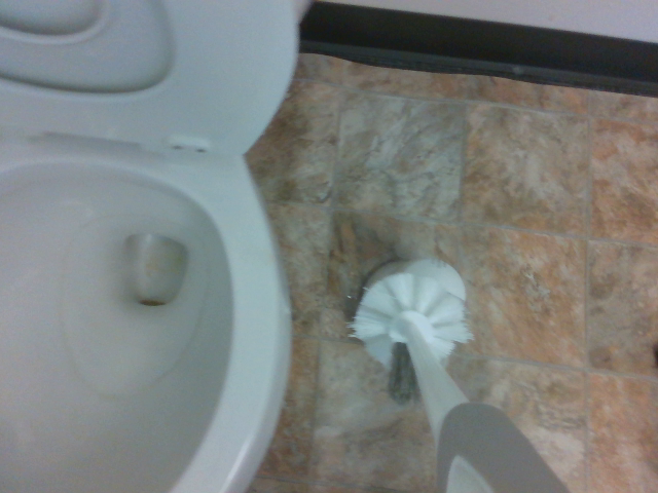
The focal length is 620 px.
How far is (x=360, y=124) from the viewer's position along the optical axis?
1.939 ft
